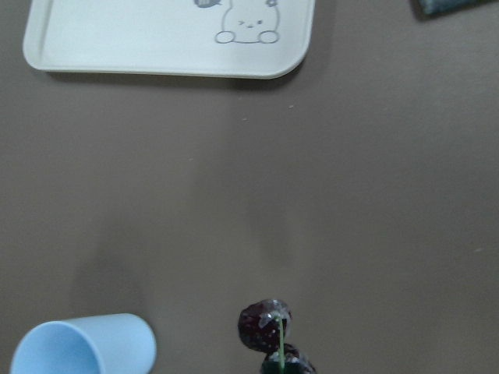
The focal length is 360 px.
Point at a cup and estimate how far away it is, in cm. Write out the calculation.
Location: (113, 343)
Edges: (19, 344), (155, 344)
Size in the image = 155 - 19 = 136 px
Actual size ≈ 9.9 cm
Distance = focal length × actual size / size in the image = 360 × 9.9 / 136 = 26.2 cm
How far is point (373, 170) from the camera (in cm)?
28.0
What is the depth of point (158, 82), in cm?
34.5
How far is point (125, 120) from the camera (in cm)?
34.9
